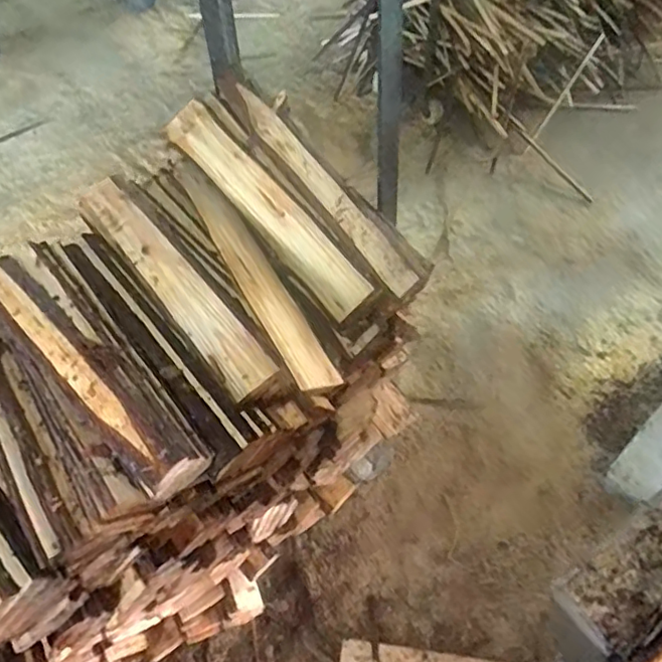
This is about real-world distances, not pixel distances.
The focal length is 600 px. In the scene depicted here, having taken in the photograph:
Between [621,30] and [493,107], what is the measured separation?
61.2cm

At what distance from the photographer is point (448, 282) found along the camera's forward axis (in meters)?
1.912

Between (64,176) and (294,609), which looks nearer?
(294,609)

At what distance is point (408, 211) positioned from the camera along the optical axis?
7.069 feet

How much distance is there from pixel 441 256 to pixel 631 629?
1.573 metres

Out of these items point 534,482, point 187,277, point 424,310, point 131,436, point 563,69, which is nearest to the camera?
point 131,436

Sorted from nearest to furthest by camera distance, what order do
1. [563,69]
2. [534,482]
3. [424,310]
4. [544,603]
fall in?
[544,603], [534,482], [424,310], [563,69]

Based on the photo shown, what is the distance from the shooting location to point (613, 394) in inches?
63.42

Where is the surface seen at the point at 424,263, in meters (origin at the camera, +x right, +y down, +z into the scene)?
(0.128, -0.093, 0.823)

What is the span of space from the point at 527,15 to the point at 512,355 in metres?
1.210

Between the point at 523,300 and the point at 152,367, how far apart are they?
135.8 cm

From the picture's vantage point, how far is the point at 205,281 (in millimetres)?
878

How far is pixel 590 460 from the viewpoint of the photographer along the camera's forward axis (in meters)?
1.498

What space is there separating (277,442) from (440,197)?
1592 mm

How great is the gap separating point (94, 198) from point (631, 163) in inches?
75.64

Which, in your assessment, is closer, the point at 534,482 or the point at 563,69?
the point at 534,482

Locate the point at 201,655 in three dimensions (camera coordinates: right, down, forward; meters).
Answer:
(-0.275, 0.691, 1.275)

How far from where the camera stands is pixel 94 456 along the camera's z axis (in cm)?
72.6

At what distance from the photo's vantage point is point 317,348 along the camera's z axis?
2.565ft

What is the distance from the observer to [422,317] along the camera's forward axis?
183.2 cm

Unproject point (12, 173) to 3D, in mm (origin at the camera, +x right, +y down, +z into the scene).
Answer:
(-1152, -569, 2165)

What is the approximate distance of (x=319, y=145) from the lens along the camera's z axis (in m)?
2.253

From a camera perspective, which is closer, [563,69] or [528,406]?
[528,406]
